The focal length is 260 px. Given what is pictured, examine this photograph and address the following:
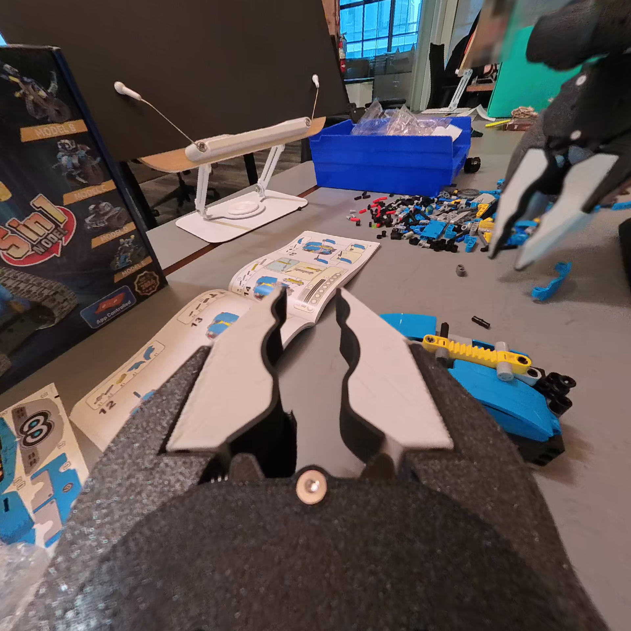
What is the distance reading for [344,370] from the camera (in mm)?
228

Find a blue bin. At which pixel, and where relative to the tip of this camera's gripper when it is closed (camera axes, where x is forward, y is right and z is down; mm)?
[385,160], offset (347, 133, -278)

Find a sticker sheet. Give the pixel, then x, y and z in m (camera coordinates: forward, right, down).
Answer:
[37, 457], at (0.193, -0.202, 0.104)

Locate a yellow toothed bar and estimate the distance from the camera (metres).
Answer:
[474, 355], 0.154 metres

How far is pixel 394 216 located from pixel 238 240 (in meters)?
0.268

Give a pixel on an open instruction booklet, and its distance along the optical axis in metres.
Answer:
(300, 266), 0.337 metres

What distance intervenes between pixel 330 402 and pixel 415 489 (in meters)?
0.160

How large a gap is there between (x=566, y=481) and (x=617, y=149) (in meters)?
0.242

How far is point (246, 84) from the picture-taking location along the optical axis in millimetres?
371

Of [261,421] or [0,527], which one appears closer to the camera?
[261,421]

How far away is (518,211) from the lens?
0.858ft

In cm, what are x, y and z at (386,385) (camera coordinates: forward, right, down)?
(7.8, 2.1, 2.1)

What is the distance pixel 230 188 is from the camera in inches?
112.91

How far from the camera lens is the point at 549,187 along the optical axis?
0.859 ft

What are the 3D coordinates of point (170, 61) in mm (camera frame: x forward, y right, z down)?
(313, -172, -300)

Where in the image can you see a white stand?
[244, 209]

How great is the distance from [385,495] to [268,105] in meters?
0.495

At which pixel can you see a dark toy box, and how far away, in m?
[68, 204], 0.234 m

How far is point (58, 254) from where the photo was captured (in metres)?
0.240

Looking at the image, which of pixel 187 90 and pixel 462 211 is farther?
pixel 462 211

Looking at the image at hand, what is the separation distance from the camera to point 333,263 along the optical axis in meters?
0.344

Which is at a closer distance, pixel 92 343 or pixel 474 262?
pixel 92 343

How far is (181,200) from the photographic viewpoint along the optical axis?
240.6 cm
